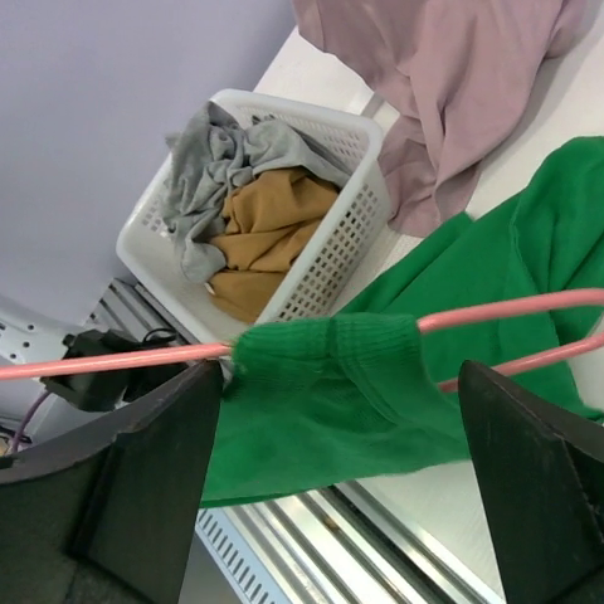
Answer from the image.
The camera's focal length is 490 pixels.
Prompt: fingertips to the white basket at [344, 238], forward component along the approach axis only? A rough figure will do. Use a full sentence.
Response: Measured along the approach axis, the fingertips are short of the white basket at [344, 238] by 28 centimeters.

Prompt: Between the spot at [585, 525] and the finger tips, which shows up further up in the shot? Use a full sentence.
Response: The finger tips are further up in the shot.

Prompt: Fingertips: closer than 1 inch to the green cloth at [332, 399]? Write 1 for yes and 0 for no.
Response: 1

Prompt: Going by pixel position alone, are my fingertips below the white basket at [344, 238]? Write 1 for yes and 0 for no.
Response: 1.

